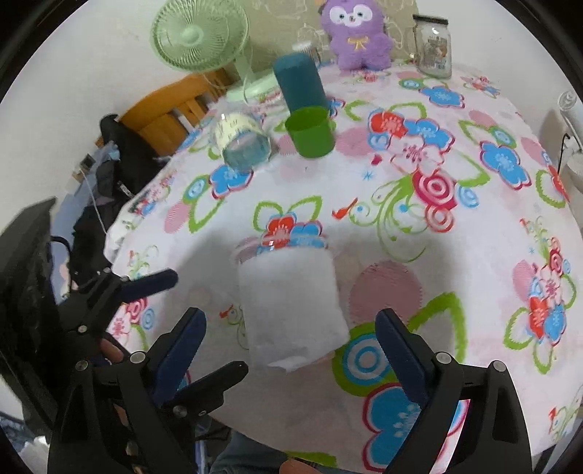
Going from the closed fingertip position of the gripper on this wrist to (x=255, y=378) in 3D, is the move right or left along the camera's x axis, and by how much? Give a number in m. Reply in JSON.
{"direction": "left", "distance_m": 0.029}

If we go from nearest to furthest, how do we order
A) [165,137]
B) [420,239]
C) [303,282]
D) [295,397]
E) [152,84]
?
[303,282] → [295,397] → [420,239] → [152,84] → [165,137]

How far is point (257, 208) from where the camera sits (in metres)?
0.248

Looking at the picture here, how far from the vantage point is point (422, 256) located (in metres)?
0.162

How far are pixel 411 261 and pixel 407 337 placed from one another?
0.326 feet

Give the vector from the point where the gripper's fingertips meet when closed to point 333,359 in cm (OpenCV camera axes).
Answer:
(3.1, 4.6, 2.2)

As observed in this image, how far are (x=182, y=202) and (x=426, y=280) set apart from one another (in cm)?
33.3

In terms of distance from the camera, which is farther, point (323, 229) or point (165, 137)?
point (165, 137)

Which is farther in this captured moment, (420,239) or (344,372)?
(420,239)

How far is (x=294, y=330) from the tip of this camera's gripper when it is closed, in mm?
17

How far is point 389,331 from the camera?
0.093 m

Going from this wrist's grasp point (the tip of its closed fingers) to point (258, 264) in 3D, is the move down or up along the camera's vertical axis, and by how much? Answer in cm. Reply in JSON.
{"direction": "up", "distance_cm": 2.7}

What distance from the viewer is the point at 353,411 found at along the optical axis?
12.7 centimetres

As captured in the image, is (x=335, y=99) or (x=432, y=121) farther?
(x=335, y=99)

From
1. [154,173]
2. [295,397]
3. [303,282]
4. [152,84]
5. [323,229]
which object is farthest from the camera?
[154,173]

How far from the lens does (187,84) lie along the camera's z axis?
0.522 meters

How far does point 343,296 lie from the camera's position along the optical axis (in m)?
0.172

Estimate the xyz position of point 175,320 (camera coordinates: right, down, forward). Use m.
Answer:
(-0.126, 0.079, 0.216)

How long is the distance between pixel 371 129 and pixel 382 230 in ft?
0.516

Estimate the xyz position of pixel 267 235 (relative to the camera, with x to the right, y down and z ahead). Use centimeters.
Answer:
(-2.2, -1.3, 22.4)

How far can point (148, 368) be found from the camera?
0.201ft

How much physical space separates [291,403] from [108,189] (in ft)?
3.485

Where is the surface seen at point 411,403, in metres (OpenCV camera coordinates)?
(0.087, 0.111, 0.115)

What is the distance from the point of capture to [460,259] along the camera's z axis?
14.8cm

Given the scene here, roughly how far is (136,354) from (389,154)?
0.277m

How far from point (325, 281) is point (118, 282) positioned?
0.174m

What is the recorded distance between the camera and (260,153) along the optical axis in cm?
26.3
